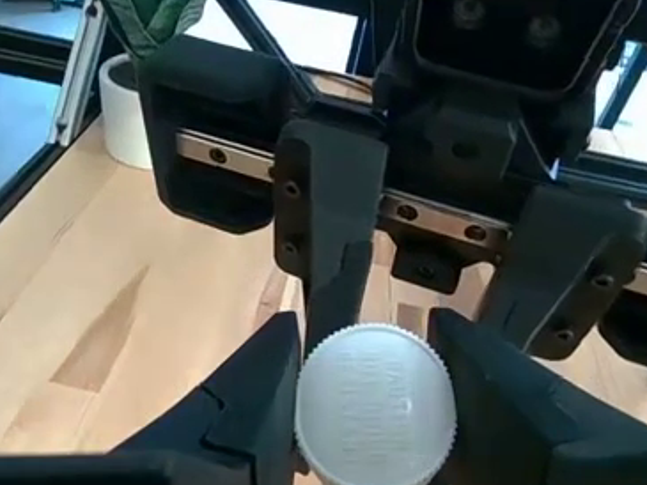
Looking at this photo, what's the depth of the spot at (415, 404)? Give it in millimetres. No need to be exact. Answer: Approx. 87 millimetres.
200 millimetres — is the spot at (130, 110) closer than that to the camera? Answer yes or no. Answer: No.
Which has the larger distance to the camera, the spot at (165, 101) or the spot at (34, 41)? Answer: The spot at (34, 41).
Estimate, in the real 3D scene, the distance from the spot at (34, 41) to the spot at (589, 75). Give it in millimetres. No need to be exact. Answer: Approx. 654 millimetres.
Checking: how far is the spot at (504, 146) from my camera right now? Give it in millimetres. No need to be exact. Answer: Approx. 149 millimetres.
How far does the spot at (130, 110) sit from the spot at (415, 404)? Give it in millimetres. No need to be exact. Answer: Approx. 472 millimetres.
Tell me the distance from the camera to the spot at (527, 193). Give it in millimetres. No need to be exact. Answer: Approx. 152 millimetres.
